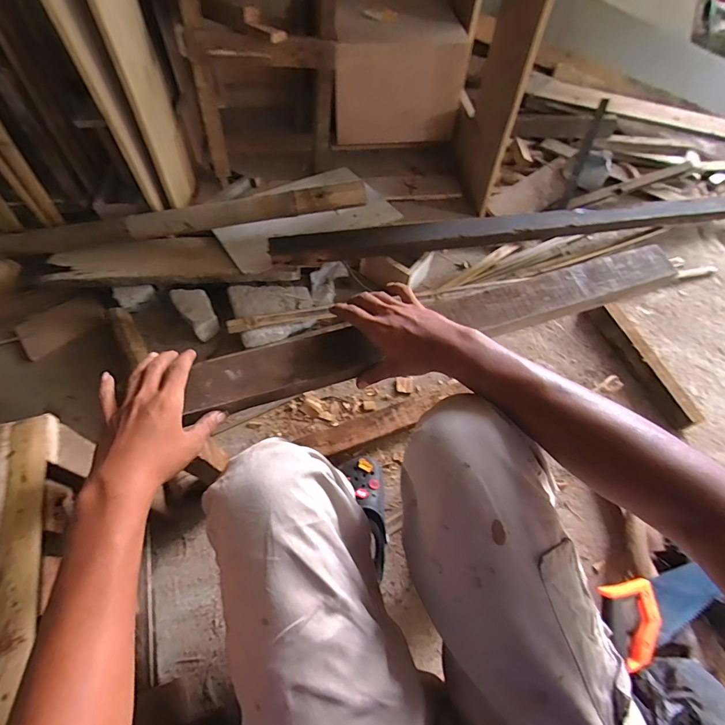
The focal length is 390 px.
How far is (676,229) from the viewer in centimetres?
127.4

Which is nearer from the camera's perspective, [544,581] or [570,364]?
[544,581]

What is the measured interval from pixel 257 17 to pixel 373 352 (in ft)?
3.174

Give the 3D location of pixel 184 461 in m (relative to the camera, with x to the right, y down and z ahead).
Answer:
(-0.171, 0.095, 0.376)

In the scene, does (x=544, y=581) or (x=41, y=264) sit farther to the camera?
(x=41, y=264)

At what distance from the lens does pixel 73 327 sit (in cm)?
101.3

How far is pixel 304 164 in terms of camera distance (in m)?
1.467

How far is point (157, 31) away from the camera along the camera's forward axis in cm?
112.2

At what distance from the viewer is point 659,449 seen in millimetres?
309

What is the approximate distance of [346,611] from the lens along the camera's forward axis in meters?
0.330

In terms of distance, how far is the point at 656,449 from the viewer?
0.310 meters

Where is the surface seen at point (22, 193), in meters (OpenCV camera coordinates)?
(-0.876, -0.434, 1.007)

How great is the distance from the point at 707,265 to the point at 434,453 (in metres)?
1.352

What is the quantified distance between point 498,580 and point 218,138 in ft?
4.203

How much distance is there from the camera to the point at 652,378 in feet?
3.061

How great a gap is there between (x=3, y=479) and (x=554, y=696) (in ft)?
1.925

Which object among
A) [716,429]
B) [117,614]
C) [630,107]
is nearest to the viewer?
[117,614]

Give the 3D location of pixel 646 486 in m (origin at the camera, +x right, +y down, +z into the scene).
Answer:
(0.224, 0.097, 0.308)

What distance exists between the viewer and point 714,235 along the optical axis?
123.2 cm

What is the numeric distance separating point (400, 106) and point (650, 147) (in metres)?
0.909

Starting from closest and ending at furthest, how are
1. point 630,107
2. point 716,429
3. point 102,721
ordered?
1. point 102,721
2. point 716,429
3. point 630,107

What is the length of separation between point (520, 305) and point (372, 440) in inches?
17.89

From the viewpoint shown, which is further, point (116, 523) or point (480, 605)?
point (480, 605)
